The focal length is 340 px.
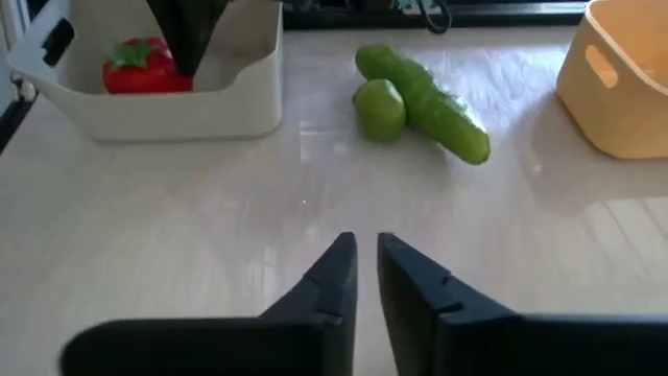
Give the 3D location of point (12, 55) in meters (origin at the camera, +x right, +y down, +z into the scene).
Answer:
(-0.242, -0.098, 0.249)

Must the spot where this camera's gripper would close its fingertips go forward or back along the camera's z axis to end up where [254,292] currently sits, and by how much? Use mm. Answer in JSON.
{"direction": "forward", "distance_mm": 126}

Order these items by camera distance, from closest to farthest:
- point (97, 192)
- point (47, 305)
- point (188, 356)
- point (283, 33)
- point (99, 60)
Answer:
point (188, 356), point (47, 305), point (97, 192), point (99, 60), point (283, 33)

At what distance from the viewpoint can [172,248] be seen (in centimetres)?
25.3

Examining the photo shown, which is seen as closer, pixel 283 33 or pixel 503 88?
pixel 503 88

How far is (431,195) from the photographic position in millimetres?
283

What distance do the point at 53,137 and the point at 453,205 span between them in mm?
369

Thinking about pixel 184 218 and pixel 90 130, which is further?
pixel 90 130

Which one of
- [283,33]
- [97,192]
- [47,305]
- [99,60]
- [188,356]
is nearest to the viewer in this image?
[188,356]

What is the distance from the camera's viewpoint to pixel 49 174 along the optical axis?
0.29 m

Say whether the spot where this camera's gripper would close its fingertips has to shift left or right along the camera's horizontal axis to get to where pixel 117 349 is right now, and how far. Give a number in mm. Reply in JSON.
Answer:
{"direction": "left", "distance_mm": 34}

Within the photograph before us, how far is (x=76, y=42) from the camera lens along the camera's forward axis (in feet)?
1.03

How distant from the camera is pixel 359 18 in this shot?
0.41 m

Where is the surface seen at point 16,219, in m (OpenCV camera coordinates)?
(-0.256, 0.025, 0.265)

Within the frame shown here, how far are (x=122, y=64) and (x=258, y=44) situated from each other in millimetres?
140

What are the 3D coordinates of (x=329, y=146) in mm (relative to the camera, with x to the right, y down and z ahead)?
(-9, -39, 311)

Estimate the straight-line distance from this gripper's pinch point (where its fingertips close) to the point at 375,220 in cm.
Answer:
16.1

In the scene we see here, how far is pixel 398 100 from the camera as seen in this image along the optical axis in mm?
290

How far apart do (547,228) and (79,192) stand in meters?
0.38

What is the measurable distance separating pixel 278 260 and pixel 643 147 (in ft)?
1.04

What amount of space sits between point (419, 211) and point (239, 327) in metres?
0.25

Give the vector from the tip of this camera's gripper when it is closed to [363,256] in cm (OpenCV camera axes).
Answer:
(0.7, 3.2, 14.3)

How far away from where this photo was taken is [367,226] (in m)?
0.27

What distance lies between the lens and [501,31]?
0.43m

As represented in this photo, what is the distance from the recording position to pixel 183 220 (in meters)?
0.27

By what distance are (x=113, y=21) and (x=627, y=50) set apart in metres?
0.53

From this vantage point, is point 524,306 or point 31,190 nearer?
point 524,306
